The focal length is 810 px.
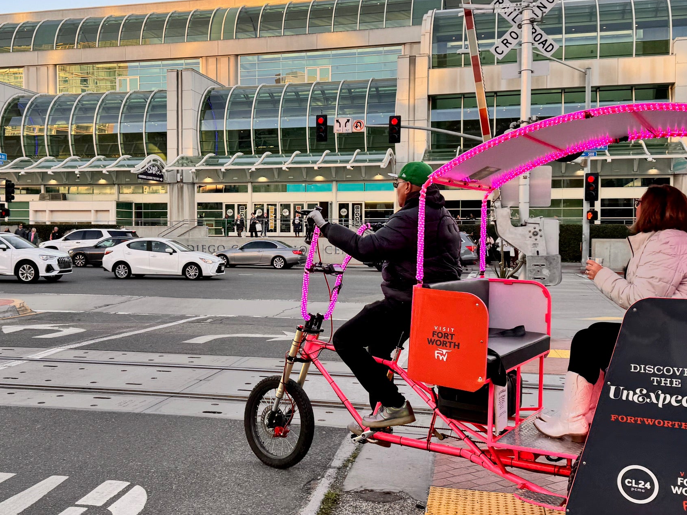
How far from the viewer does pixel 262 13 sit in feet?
189

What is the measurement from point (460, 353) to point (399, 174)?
4.29ft

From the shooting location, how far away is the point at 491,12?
4631 centimetres

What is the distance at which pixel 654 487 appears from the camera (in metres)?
3.76

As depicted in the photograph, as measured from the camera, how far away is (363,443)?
248 inches

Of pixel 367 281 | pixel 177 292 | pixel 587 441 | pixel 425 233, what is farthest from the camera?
pixel 367 281

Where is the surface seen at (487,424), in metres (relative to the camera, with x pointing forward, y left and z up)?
(4.51, -0.78, -0.91)

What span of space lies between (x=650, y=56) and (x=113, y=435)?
140 ft

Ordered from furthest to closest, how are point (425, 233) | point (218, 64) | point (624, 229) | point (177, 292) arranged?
1. point (218, 64)
2. point (624, 229)
3. point (177, 292)
4. point (425, 233)

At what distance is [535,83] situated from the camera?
44340 mm

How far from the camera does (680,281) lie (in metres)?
3.98

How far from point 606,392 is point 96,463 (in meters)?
3.54

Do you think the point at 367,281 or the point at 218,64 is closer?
the point at 367,281

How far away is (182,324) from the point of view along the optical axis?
14172 mm

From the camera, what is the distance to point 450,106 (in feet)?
149

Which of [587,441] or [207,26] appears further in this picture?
[207,26]

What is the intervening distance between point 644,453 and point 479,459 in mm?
1032

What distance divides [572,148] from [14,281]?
77.2 feet

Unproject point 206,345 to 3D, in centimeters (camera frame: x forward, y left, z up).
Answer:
(1145, 197, -127)

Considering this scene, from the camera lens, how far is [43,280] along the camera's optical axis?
80.1 ft

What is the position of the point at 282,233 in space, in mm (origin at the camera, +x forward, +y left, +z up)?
(46958, 3615, 1380)

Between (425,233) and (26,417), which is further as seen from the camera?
(26,417)

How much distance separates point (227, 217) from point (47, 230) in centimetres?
1123
